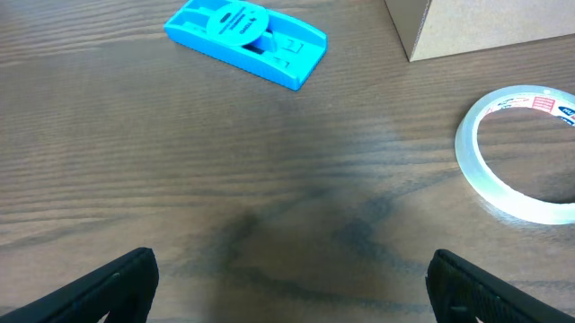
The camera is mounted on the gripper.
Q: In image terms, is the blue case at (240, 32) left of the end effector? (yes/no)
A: yes
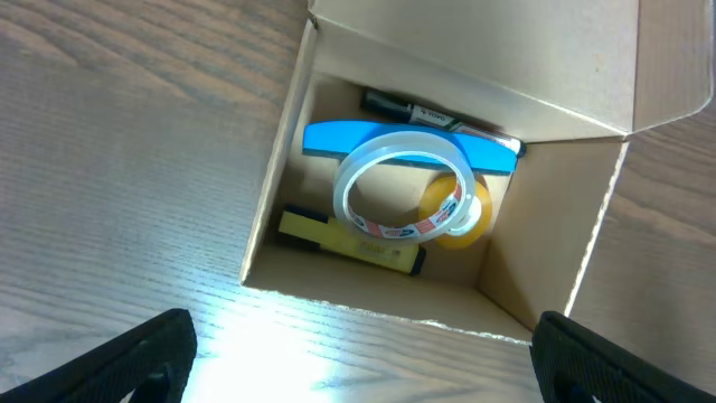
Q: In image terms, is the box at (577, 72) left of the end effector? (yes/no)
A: no
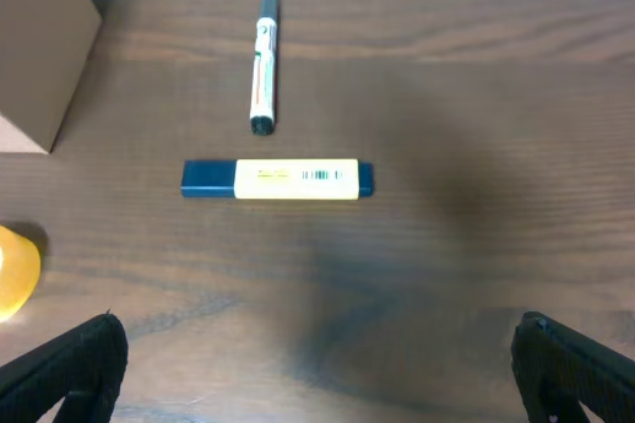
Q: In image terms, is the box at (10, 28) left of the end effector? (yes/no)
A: yes
